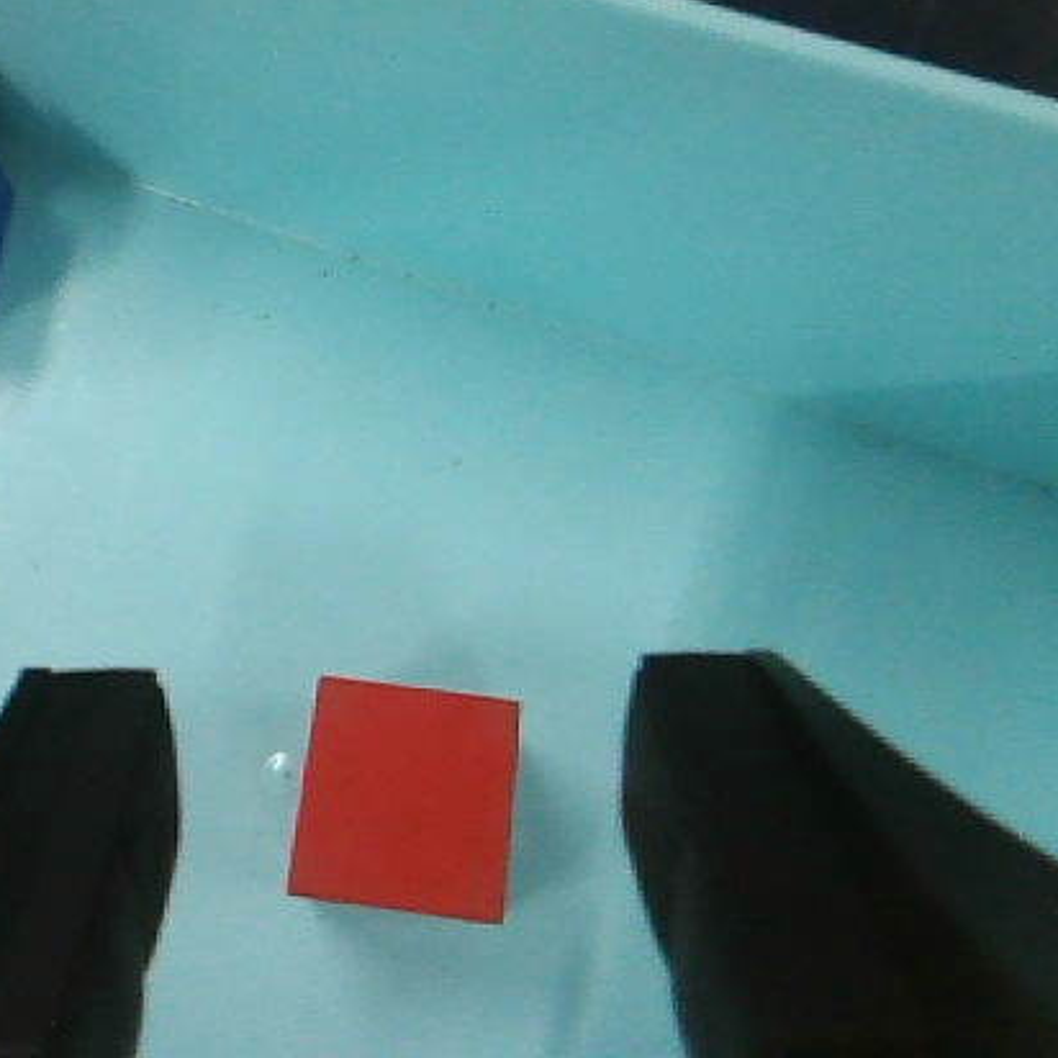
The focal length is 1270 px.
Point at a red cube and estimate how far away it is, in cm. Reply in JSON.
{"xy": [412, 769], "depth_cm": 21.4}
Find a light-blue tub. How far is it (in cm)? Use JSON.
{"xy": [491, 319], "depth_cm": 28.5}
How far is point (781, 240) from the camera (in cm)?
22.7
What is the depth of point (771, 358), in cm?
26.2
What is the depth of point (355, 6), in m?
0.219
